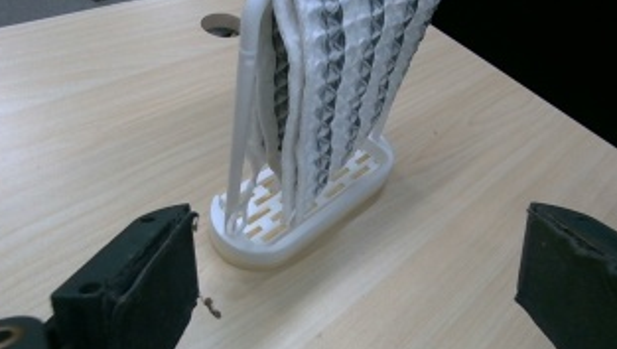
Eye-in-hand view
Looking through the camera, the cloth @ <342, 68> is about 19.4 centimetres away.
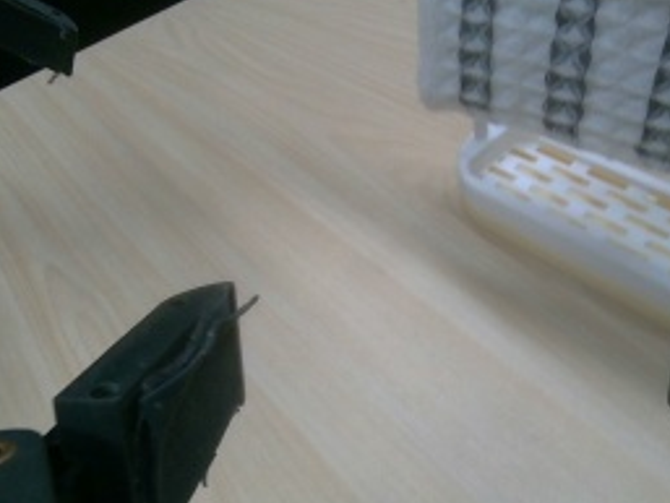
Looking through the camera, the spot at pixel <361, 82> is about 39.8 centimetres away.
